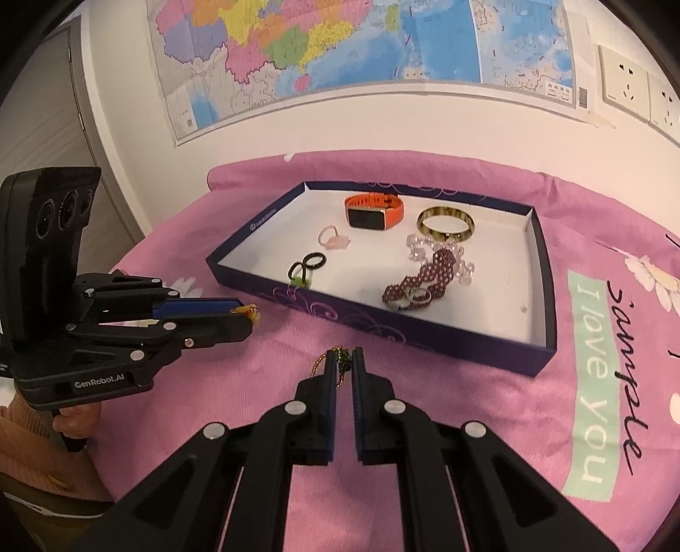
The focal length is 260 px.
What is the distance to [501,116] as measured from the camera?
23.3 centimetres

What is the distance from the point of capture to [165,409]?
156mm

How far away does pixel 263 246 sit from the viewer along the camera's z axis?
28.5 centimetres

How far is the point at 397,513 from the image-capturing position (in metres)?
0.095

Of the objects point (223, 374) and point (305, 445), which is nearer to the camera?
point (305, 445)

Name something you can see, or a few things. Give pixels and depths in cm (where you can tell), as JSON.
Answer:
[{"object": "pink flowered cloth", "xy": [492, 421]}, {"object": "gold chain", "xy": [342, 361]}, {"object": "pendant", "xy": [251, 311], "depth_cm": 15.2}, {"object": "dark blue tray", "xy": [425, 340], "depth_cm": 15.5}]

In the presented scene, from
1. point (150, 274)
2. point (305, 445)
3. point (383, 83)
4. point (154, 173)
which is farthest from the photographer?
point (154, 173)

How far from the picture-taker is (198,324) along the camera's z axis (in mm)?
128

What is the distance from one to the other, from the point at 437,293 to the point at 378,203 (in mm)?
159

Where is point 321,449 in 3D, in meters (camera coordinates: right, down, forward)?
(-0.006, 0.046, 0.066)

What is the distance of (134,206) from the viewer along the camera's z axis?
1.026 metres

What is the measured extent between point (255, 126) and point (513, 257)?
0.507 metres

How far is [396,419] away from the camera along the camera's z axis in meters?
0.073

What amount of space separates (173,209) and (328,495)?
110.7 centimetres

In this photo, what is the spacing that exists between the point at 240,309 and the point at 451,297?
0.153m

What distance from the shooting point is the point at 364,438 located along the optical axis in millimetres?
70

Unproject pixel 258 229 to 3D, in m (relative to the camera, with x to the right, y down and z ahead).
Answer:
(-0.098, -0.076, 0.288)

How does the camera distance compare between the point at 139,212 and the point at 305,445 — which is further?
the point at 139,212
